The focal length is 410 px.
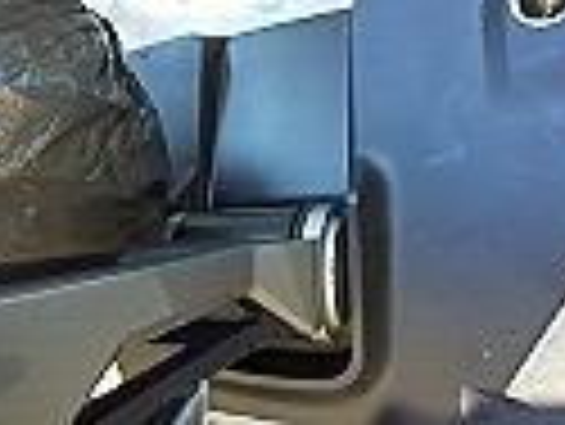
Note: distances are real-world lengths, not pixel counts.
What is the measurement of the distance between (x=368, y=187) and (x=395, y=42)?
150mm

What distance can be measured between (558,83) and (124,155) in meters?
0.368

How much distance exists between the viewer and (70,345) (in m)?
0.154

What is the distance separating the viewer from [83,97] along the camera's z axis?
0.922 feet

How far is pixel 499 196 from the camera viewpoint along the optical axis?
0.377m

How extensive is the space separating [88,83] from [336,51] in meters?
0.291

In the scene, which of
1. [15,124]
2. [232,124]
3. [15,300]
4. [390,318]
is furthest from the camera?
[232,124]

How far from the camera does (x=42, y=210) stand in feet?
0.907

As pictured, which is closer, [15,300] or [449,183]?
[15,300]

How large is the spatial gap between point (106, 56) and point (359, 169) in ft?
0.788

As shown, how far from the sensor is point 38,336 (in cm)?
14.3

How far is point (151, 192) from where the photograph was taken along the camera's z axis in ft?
1.141

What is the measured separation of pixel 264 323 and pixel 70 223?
156mm

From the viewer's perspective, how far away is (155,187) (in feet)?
1.156

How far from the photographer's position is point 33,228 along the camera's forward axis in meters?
0.276

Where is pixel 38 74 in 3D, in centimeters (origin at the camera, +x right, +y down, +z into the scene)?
(-16.0, -9.0, 26.5)

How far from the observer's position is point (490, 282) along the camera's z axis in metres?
0.369

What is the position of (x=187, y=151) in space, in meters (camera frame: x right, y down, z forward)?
(-0.120, -0.077, 0.514)

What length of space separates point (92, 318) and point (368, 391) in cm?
29.6

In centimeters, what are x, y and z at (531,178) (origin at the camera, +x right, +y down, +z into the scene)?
(22.0, -3.0, 36.3)

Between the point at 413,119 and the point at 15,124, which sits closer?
the point at 15,124

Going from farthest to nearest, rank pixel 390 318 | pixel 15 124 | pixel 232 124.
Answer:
1. pixel 232 124
2. pixel 390 318
3. pixel 15 124
